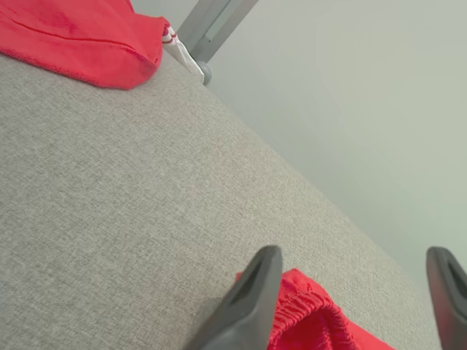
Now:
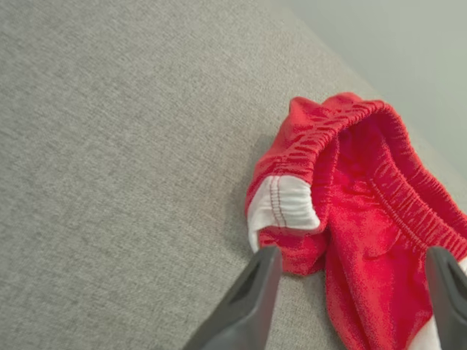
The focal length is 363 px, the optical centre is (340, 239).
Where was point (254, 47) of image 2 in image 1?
[210, 195]
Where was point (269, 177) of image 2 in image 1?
out of view
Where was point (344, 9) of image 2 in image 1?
[314, 120]
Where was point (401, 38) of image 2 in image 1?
[366, 148]
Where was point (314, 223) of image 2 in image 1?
out of view
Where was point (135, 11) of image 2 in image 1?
[85, 178]
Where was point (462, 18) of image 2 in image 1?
[422, 134]
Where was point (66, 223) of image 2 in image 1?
out of view
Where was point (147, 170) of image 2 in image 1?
out of view
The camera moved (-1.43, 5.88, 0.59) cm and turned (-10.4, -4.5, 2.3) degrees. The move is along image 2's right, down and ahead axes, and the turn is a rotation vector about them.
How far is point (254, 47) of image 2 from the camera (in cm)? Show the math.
Match in image 1: (210, 195)
Lens distortion: small
With the camera's turn undone = (210, 195) rotated by (10.4, 4.5, -2.3) degrees = (234, 133)
Parallax in y = 133 − 47 = 86 px
Pixels from centre = 133 − 239 = -106 px
Depth = (focal length × move down − pixels from centre × move ahead) / parallax = (363 × 5.88 − (-106) × 0.59) / 86 = (2134.44 − (-62.54)) / 86 = 2196.98 / 86 = 25.5 cm
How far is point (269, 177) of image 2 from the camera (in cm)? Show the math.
Match in image 1: out of view, so can't triangulate
Depth by eye ≈ 14.7 cm
